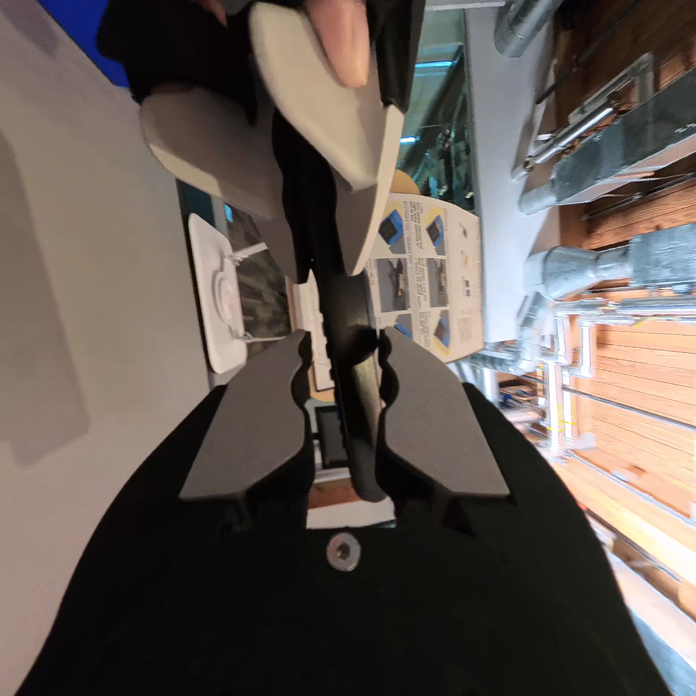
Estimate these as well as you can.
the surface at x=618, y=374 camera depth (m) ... 2.68
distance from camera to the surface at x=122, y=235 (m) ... 0.25
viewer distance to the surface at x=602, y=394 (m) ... 2.87
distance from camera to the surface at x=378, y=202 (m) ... 0.10
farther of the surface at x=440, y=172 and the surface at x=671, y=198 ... surface at x=440, y=172
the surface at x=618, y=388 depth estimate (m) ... 2.69
